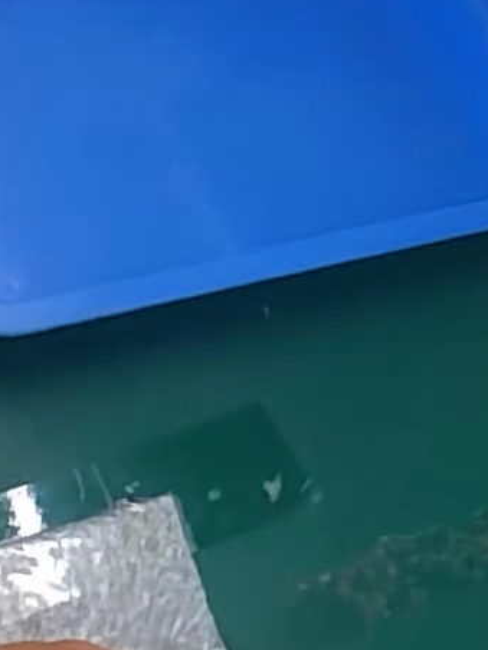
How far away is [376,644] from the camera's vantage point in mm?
344

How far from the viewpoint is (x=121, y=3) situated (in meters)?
0.55

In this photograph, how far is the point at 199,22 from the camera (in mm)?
562

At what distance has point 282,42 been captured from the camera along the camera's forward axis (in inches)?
22.80

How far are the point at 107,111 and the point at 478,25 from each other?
0.735 feet

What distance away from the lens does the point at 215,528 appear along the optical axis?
0.35 m

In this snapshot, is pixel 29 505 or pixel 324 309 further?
pixel 324 309

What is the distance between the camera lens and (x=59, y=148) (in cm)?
61.3

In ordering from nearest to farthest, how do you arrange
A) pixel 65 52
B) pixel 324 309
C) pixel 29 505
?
1. pixel 29 505
2. pixel 324 309
3. pixel 65 52

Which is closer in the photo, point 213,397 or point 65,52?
point 213,397

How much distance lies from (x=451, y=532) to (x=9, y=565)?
6.21 inches

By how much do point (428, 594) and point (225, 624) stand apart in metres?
0.07

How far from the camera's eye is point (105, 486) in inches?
13.88

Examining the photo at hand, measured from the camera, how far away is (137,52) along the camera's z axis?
569mm

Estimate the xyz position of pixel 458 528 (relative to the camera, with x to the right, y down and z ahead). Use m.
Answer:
(0.076, 0.073, 0.368)

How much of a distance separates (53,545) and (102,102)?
332 mm

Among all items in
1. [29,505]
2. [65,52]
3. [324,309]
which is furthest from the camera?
[65,52]

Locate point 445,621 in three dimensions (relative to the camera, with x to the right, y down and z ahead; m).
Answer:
(0.068, 0.102, 0.351)

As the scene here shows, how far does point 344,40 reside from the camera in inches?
22.83

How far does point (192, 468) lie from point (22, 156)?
0.34 meters

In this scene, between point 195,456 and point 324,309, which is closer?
point 195,456

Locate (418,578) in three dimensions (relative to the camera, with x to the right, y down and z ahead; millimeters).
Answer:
(60, 89, 358)

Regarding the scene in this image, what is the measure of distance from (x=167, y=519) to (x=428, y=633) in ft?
0.32
